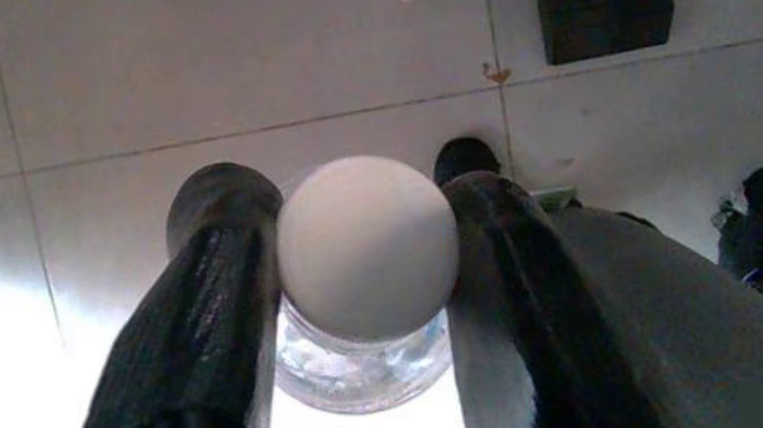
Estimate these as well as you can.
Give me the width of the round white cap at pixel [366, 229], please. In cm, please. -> 2.6 cm
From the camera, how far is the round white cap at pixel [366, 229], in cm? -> 8.5 cm
